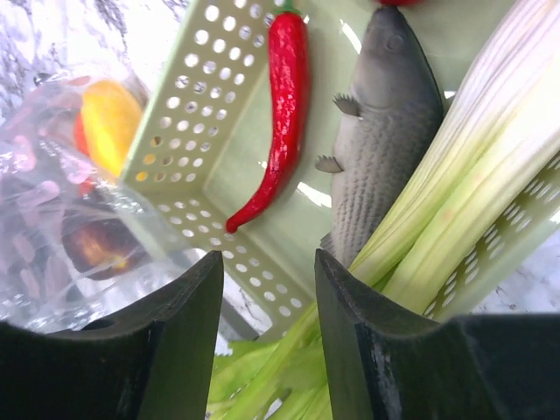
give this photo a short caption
gripper above a basket of food items

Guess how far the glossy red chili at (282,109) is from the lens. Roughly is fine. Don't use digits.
Two hundred thirty-two millimetres.

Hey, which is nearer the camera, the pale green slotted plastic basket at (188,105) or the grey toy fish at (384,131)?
The grey toy fish.

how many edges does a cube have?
a cube has twelve edges.

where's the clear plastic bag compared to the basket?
the clear plastic bag is next to the basket, on its left side.

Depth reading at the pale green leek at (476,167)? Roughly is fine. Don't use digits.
One hundred forty-nine millimetres.

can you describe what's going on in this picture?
a dark two-fingered gripper is reaching over a pale basket with holes in its sides. a red chili, a grey fish and a long green leafy stalk vegetable are in or across the basket. a clear plastic bag with colourful things inside sits beside it on a marbled surface.

